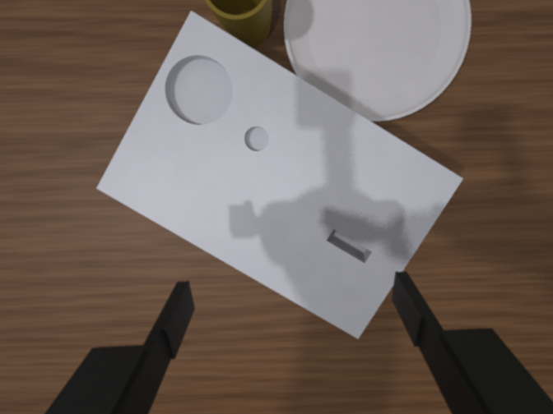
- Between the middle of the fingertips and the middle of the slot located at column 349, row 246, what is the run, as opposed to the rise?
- 4 centimeters.
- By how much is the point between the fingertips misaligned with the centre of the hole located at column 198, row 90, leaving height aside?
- 11 centimeters.
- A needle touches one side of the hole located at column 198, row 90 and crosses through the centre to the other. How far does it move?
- 5 centimeters.
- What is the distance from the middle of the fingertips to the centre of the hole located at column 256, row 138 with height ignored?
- 7 centimeters.
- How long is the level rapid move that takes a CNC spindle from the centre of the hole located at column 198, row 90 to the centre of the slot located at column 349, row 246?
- 15 centimeters.
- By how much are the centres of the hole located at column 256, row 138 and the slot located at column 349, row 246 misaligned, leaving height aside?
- 10 centimeters.
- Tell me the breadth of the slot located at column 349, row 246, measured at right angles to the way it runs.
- 1 centimeter.
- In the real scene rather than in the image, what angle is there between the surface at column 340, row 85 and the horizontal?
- 1 degree.
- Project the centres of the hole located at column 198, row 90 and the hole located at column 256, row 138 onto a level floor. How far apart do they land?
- 5 centimeters.
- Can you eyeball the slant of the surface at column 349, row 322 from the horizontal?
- 0 degrees.
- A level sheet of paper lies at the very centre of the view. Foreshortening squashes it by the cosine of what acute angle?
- 9 degrees.
